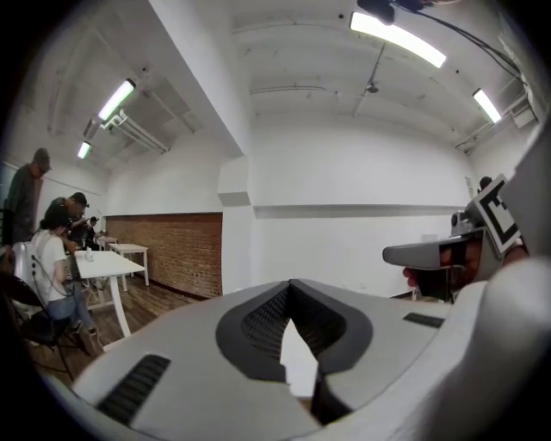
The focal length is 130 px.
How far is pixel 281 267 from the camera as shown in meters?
1.509

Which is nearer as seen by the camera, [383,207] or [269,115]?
[383,207]

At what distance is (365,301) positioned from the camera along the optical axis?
6.2 cm

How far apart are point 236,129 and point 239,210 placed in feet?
2.940

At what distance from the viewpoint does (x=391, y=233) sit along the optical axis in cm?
140.1

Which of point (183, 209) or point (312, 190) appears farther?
point (183, 209)

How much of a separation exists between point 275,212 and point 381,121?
7.440 ft

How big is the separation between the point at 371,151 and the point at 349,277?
1.688 metres

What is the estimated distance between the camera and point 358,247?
1.432 meters

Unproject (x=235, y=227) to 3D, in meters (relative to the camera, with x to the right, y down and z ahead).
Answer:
(-0.512, 0.101, 1.475)

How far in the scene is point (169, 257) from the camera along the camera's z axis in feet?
5.456

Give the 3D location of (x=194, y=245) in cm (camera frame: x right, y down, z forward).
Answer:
(-122.4, 37.3, 165.8)

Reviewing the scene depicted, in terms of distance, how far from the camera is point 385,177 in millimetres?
1368

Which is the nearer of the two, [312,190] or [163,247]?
[312,190]

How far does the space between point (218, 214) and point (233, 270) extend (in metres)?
0.781

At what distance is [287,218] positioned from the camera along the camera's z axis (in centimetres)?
158.3

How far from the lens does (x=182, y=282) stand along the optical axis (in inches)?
62.34

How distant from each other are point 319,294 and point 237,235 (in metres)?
1.481

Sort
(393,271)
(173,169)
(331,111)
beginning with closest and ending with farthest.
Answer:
1. (393,271)
2. (331,111)
3. (173,169)

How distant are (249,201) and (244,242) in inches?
18.49

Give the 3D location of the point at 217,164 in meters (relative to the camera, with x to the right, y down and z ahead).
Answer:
(-0.892, -0.798, 1.690)

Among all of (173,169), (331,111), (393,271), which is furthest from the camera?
(173,169)

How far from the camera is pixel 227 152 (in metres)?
1.341
